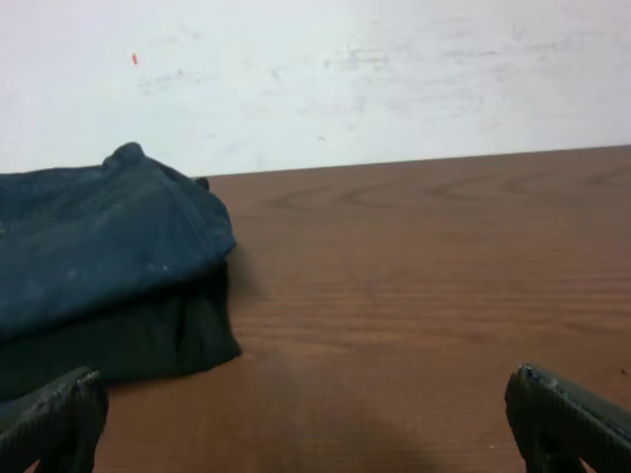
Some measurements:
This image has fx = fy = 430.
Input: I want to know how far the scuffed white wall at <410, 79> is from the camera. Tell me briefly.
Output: The camera is separated from the scuffed white wall at <410, 79> by 21.9in.
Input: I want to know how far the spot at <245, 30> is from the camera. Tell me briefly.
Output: The camera is separated from the spot at <245, 30> by 20.4in.
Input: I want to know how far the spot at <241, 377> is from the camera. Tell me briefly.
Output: The camera is separated from the spot at <241, 377> by 12.1in.
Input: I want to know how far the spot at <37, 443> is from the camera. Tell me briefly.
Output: The camera is separated from the spot at <37, 443> by 2.8in.
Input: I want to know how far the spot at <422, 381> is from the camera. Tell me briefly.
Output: The camera is separated from the spot at <422, 381> by 11.6in.
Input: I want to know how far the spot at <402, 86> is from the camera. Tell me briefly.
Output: The camera is separated from the spot at <402, 86> by 22.0in.
